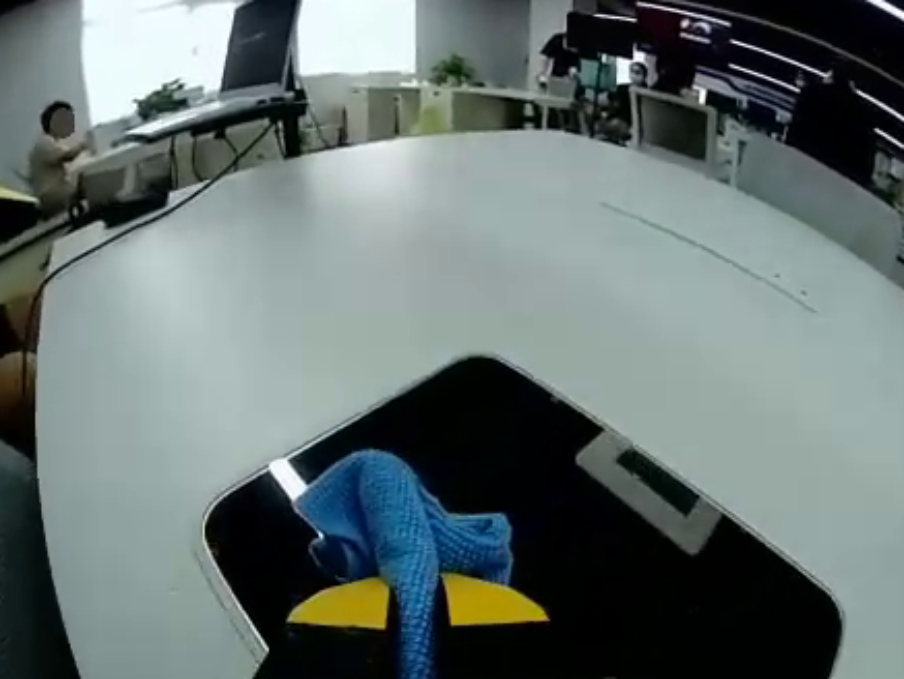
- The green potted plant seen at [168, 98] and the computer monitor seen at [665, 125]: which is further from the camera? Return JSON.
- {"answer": "green potted plant"}
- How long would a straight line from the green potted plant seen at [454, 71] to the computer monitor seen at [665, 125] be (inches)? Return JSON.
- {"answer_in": 119.4}
